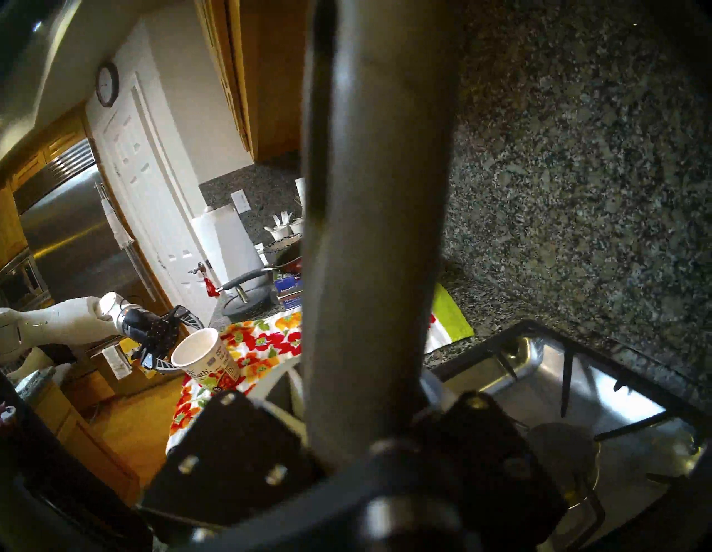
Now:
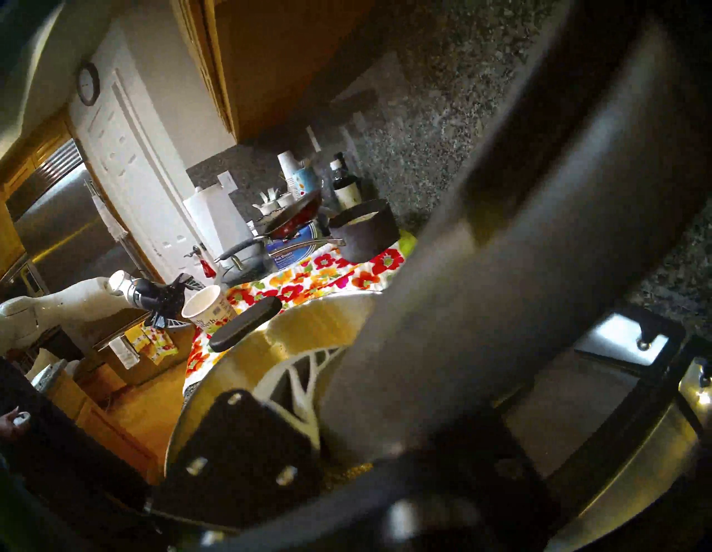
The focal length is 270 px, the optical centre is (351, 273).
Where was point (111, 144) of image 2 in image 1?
[125, 149]
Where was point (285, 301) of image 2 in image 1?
[292, 353]
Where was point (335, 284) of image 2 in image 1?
hidden
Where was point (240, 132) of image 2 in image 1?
[258, 152]
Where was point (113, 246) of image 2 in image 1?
[117, 252]
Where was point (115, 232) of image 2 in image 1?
[120, 239]
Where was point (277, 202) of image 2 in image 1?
[290, 227]
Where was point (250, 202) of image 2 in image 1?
[262, 225]
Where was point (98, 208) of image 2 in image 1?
[106, 212]
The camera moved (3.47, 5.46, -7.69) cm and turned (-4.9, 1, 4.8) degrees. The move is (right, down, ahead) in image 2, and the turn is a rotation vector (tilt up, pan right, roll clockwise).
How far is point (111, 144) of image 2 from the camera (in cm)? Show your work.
In image 1: (125, 149)
Lens distortion: too large to triangulate
Depth: about 144.9 cm
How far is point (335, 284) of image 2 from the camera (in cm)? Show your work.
In image 1: hidden, so can't triangulate
Depth: about 53.2 cm
